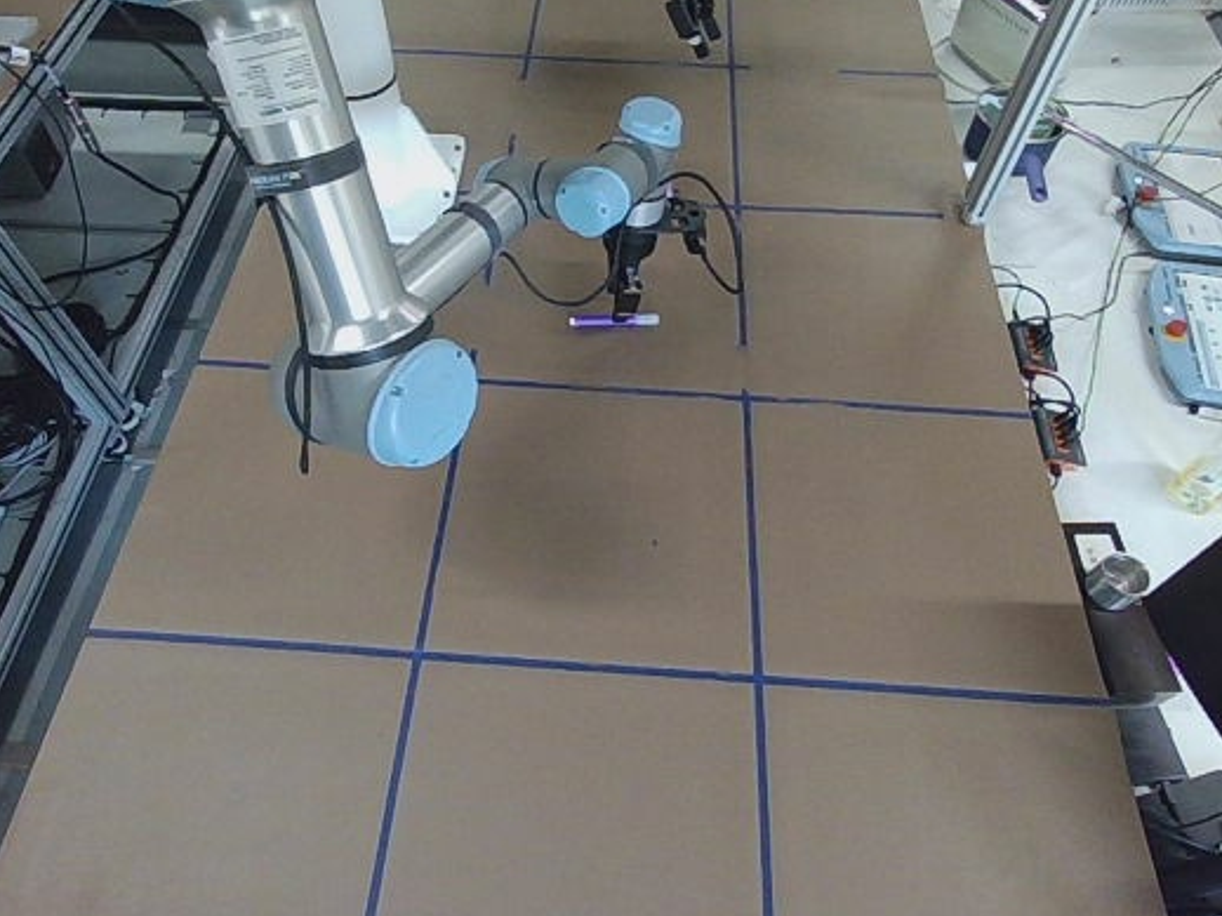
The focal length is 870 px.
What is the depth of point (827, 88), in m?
1.655
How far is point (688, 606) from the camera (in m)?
1.058
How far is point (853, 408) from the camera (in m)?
1.229
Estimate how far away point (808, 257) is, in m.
1.401
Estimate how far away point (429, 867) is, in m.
0.895
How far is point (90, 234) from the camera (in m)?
2.468
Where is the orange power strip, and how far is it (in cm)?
(1034, 344), 137.9 cm
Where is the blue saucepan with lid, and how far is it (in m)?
(1053, 121), 1.630 m
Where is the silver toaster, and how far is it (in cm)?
(1004, 1), 174.8 cm
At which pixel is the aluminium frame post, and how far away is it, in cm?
(1074, 22), 113.6 cm
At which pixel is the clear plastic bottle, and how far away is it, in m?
(1201, 486), 1.212 m
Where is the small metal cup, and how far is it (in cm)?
(1119, 582), 108.9 cm
